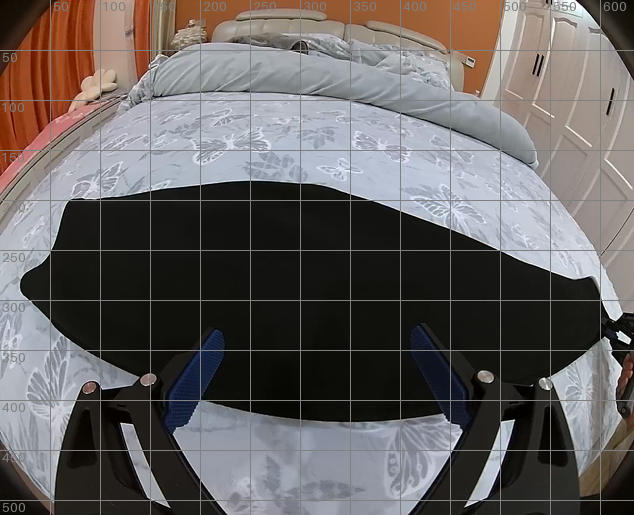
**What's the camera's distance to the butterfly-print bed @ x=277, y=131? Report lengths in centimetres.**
44.4 centimetres

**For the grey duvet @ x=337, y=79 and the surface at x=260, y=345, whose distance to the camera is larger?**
the grey duvet @ x=337, y=79

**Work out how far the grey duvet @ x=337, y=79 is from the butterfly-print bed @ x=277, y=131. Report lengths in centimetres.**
44.8 centimetres

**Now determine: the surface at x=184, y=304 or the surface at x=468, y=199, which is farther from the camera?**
the surface at x=468, y=199

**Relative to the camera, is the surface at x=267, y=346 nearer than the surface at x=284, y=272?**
yes

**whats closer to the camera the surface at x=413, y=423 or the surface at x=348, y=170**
the surface at x=413, y=423

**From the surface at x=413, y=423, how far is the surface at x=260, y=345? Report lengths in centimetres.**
13.4 centimetres

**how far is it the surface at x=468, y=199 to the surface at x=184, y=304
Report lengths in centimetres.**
45.1 centimetres

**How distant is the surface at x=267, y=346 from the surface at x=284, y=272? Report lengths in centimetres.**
6.6 centimetres

